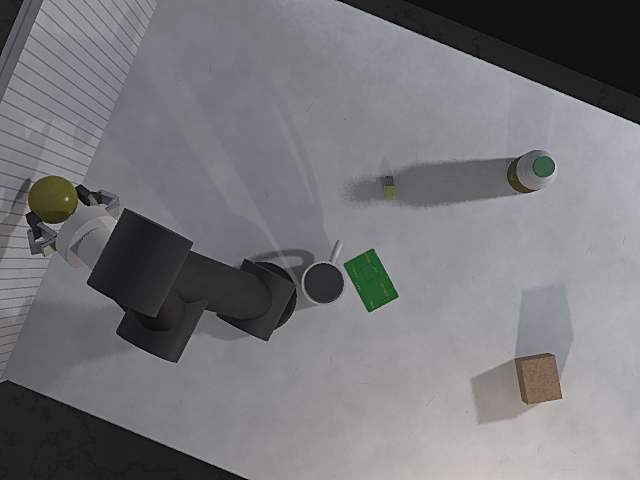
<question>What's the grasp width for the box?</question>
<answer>0.06 meters</answer>
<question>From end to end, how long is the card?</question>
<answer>0.08 meters</answer>
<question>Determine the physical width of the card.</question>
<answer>0.05 meters</answer>
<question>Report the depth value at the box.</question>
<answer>1.94 meters</answer>
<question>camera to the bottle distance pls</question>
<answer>1.85 meters</answer>
